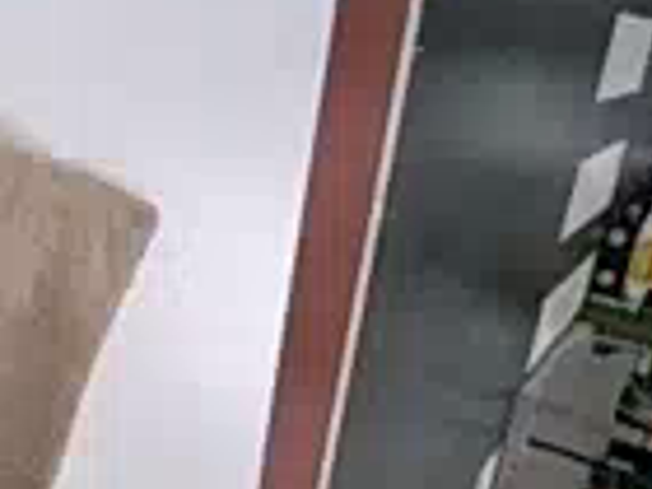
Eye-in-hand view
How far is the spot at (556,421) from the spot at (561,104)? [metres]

2.92 metres

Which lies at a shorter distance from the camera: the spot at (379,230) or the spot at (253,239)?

The spot at (253,239)

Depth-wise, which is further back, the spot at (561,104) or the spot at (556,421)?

The spot at (556,421)

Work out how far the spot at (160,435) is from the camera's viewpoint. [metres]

0.57 metres

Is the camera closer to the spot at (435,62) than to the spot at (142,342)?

No

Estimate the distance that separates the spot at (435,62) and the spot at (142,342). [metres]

3.01 metres

